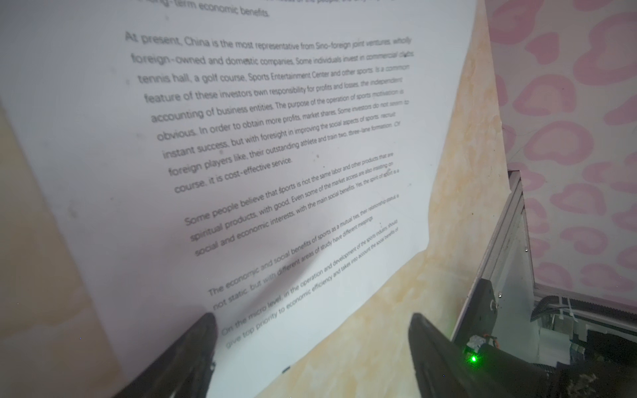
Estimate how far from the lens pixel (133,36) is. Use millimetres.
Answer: ~78 millimetres
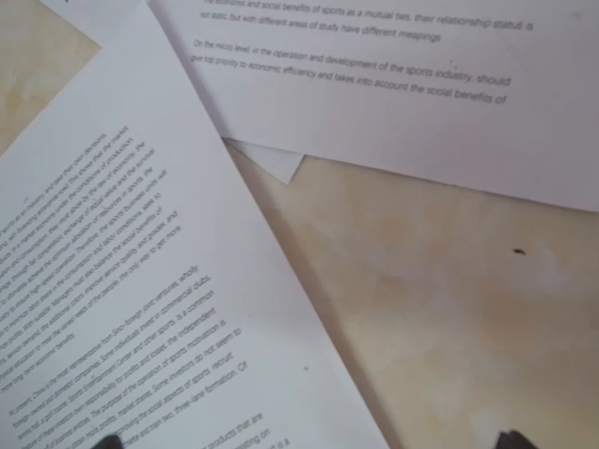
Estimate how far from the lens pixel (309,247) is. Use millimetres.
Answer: ~160 millimetres
